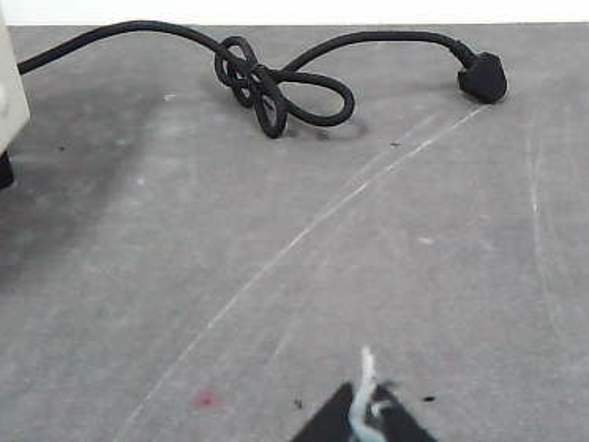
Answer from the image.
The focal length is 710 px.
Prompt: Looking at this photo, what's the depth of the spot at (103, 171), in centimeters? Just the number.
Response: 46.4

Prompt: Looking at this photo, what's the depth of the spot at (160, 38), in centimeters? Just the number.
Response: 69.6

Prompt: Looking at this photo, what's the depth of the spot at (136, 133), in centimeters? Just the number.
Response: 51.4

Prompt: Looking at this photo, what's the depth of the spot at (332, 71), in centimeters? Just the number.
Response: 60.7

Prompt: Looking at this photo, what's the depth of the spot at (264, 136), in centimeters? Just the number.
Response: 50.2

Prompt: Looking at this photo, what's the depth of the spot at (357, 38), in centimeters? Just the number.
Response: 57.8

